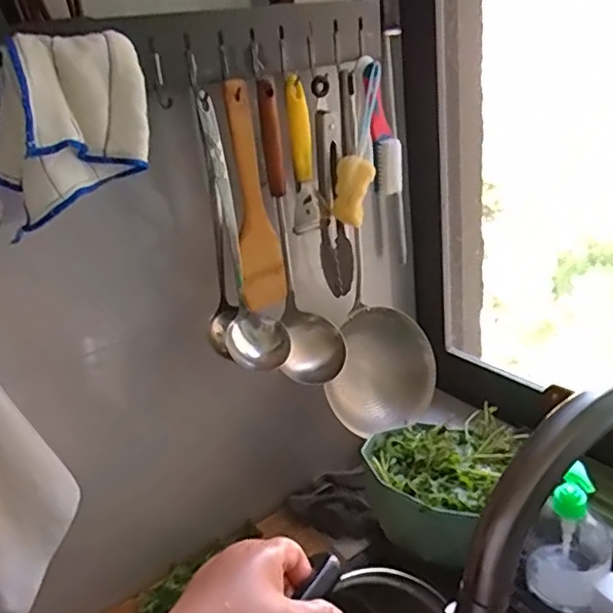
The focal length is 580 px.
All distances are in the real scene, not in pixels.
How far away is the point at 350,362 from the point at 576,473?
0.325m

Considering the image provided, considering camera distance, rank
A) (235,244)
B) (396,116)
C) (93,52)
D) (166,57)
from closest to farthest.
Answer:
(93,52) → (166,57) → (235,244) → (396,116)

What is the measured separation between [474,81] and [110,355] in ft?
2.098

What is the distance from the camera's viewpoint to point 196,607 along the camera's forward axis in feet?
1.084

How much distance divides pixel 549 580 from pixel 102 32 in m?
0.666

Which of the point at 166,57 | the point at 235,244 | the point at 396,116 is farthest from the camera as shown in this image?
the point at 396,116

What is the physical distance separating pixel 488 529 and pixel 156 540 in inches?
22.35

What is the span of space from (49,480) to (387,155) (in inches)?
19.91

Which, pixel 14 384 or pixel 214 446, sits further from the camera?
pixel 214 446

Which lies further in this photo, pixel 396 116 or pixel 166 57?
pixel 396 116

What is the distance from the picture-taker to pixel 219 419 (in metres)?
0.782

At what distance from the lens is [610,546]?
0.600 meters

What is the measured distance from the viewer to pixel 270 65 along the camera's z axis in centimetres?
60.3

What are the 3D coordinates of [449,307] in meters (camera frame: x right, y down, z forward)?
(0.212, 0.002, 0.864)

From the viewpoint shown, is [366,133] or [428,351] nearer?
[366,133]

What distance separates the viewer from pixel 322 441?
0.844 meters

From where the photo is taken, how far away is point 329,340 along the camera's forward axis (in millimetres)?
692

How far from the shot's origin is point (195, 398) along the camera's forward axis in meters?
0.757

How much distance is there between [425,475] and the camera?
2.252ft

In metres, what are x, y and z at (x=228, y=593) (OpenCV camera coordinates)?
(-0.045, 0.165, 0.335)

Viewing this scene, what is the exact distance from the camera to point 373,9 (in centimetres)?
65.8

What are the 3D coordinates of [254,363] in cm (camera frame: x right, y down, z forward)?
(-5.6, 6.2, 62.6)

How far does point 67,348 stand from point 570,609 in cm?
61.4
